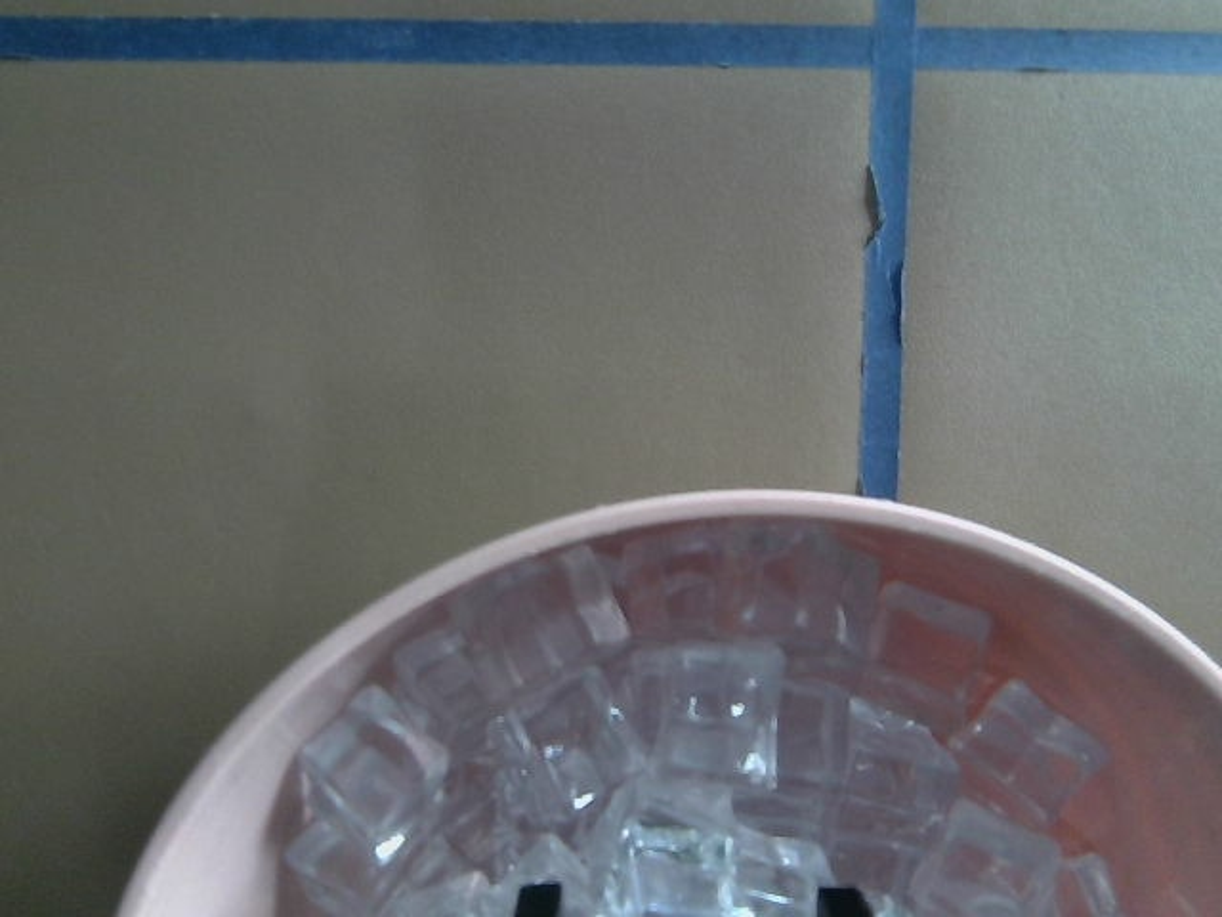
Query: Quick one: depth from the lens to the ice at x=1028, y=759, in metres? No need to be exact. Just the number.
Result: 0.18
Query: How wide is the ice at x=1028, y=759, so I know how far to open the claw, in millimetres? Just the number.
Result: 24
